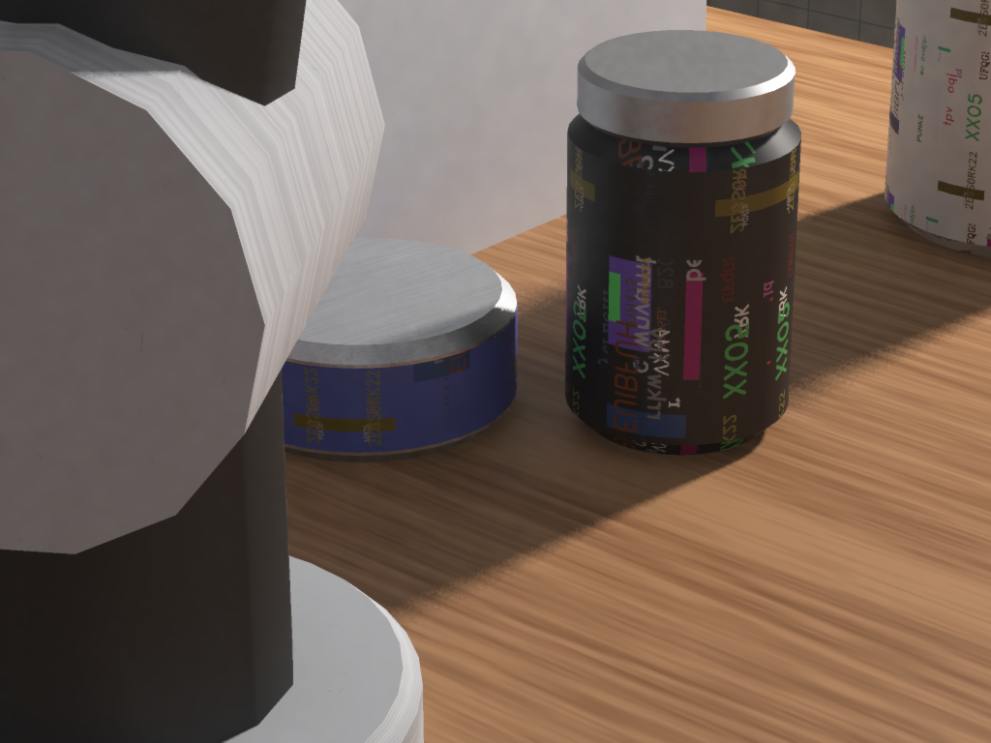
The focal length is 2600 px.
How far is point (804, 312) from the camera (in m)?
0.80
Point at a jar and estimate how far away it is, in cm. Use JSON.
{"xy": [681, 240], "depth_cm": 67.9}
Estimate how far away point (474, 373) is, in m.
0.71
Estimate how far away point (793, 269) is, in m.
0.71
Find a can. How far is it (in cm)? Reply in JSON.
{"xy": [401, 355], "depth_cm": 69.4}
